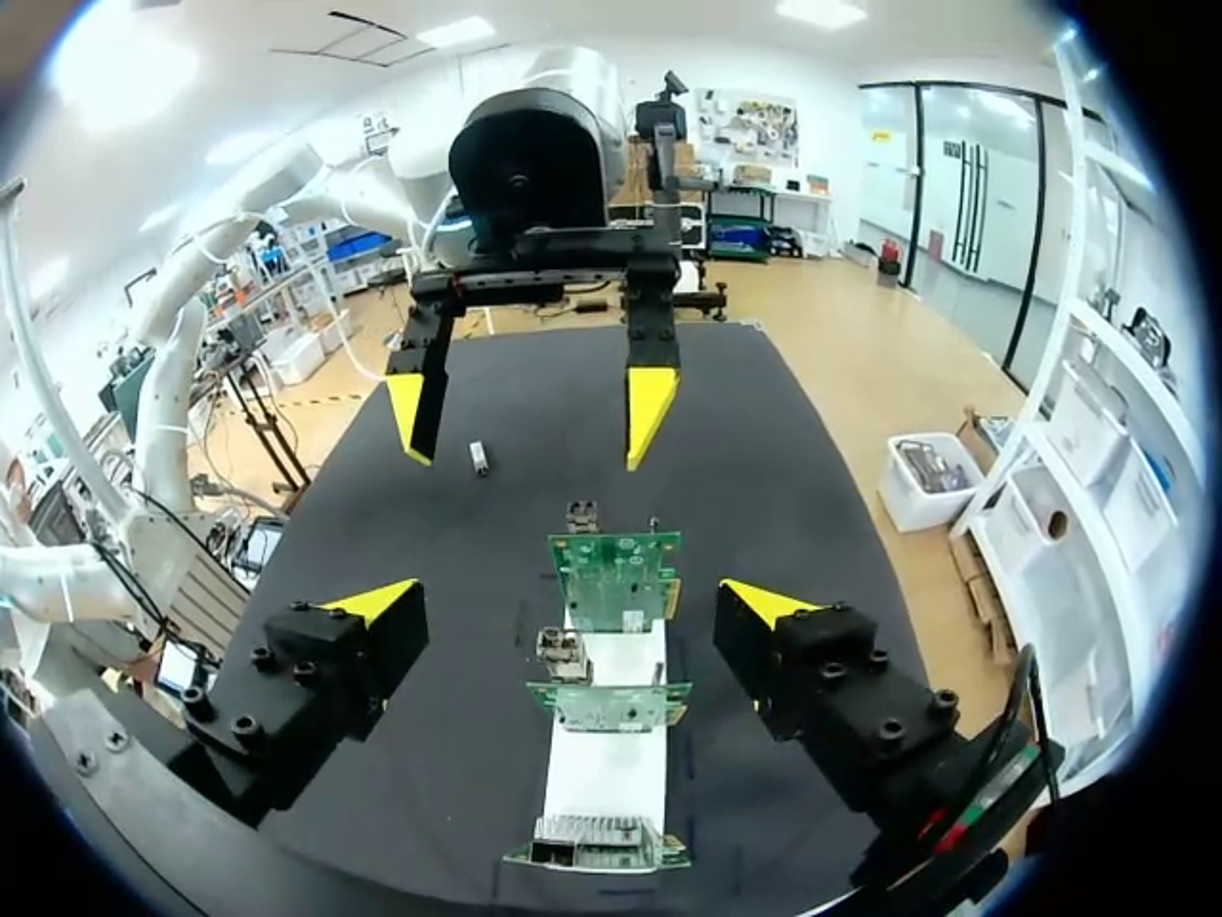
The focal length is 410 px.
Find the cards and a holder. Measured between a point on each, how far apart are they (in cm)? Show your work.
Cards: pixel (615, 575), depth ~ 21.4 cm
Holder: pixel (608, 774), depth ~ 19.8 cm
Offset in the image plane ~ 14.2 cm
Depth offset = 21.4 - 19.8 = 1.6 cm
Total distance = sqrt(offset in the image plane**2 + depth offset**2) = sqrt(14.2**2 + 1.6**2) = 14.3 cm
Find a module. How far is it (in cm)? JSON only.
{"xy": [480, 457], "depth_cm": 46.2}
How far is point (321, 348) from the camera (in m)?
2.662
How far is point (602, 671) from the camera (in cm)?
25.4
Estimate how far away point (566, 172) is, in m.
0.152
